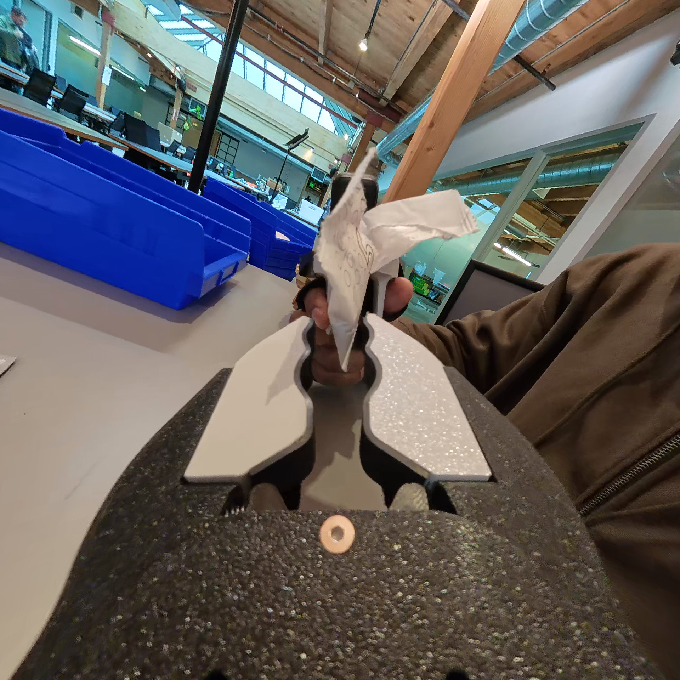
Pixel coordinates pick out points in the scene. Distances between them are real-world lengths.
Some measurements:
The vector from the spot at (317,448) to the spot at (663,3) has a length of three hundred seventy-three centimetres.
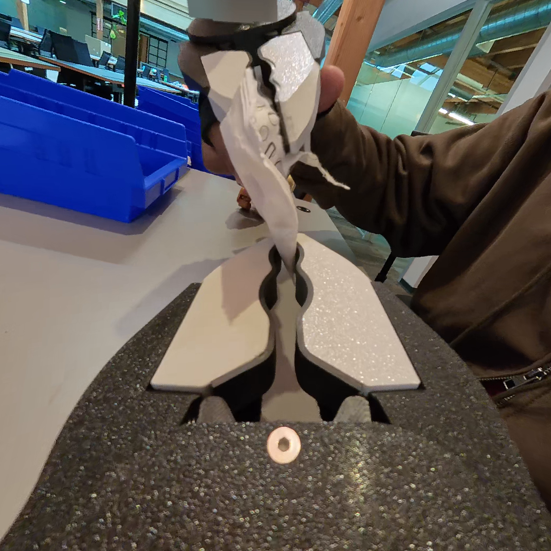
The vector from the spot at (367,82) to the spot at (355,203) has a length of four hundred seventy-seven centimetres.
